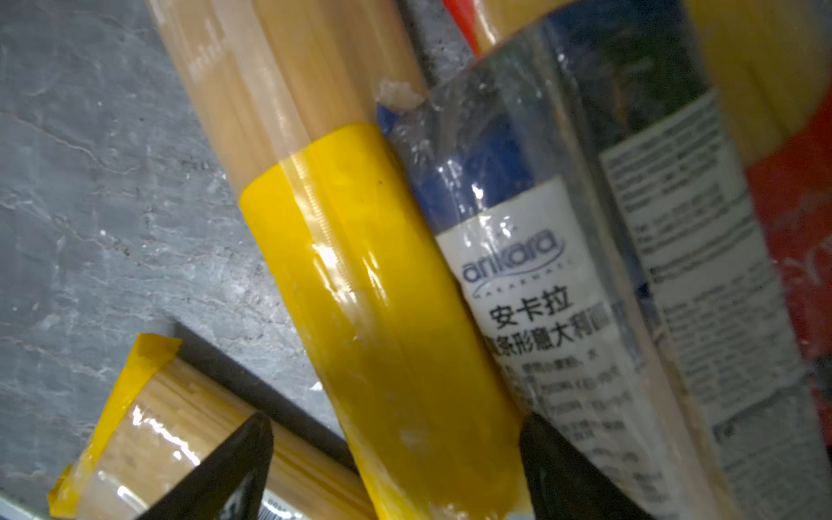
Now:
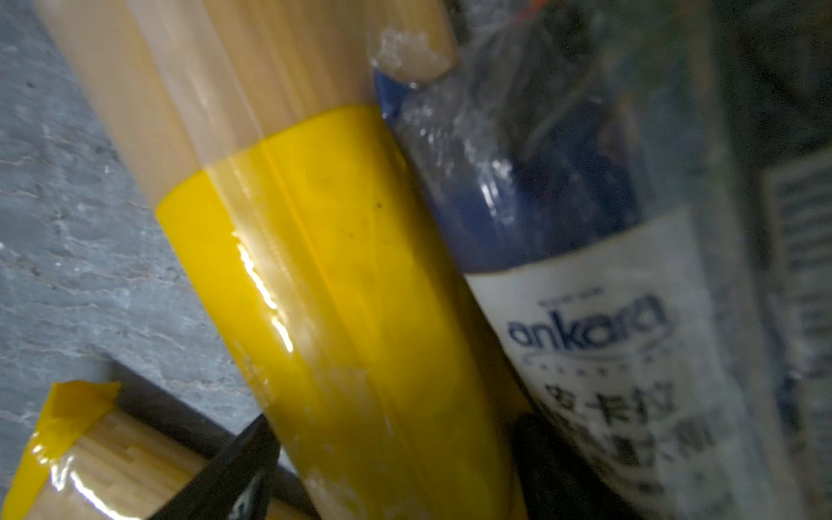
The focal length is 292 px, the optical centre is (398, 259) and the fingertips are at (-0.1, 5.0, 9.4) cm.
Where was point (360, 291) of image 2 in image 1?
[369, 236]
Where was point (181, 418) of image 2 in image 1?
[226, 370]
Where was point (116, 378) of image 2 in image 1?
[178, 336]
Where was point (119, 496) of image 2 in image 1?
[184, 418]
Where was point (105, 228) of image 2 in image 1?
[182, 218]
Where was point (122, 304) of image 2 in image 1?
[188, 276]
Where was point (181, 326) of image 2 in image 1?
[232, 293]
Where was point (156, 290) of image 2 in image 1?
[215, 265]
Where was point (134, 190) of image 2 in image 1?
[207, 189]
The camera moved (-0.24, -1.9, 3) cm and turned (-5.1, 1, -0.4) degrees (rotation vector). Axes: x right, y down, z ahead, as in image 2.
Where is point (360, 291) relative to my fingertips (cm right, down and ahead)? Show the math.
In image 1: (369, 236)
Lens distortion: small
Corrected for the turn = (369, 236) rotated by (5.1, -1, 0.4) degrees = (364, 209)
Disparity in y = 209 - 291 = -82 px
Pixels from centre = 209 - 259 = -50 px
Depth = (focal length · move down - pixels from centre · move ahead) / disparity = (292 · (-1.9) - (-50) · 3) / (-82) = (-554.8 - (-150)) / (-82) = -404.8 / (-82) = 4.9 cm
Right of the camera = (x - centre x) · depth / focal length = (360 - 398) · 4.9 / 292 = -0.6 cm
Down from the camera = (y - centre y) · depth / focal length = (291 - 259) · 4.9 / 292 = 0.5 cm
Offset = (right, down, depth) - fingertips = (-0.6, 0.5, 4.9) - (-0.1, 5.0, 9.4) = (-0.5, -4.5, -4.5) cm
Between the fingers? no
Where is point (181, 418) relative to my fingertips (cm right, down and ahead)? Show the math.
In image 1: (226, 370)
Lens distortion: small
Corrected for the turn = (226, 370) rotated by (5.1, -1, 0.4) degrees = (224, 341)
Disparity in y = 341 - 418 = -77 px
Pixels from centre = 341 - 259 = 82 px
Depth = (focal length · move down - pixels from centre · move ahead) / disparity = (292 · (-1.9) - 82 · 3) / (-77) = (-554.8 - 246) / (-77) = -800.8 / (-77) = 10.4 cm
Right of the camera ≈ -7.7 cm
Down from the camera ≈ 5.3 cm
Offset = (right, down, depth) - fingertips = (-7.7, 5.3, 10.4) - (-0.1, 5.0, 9.4) = (-7.6, 0.3, 1.0) cm
Between the fingers? no
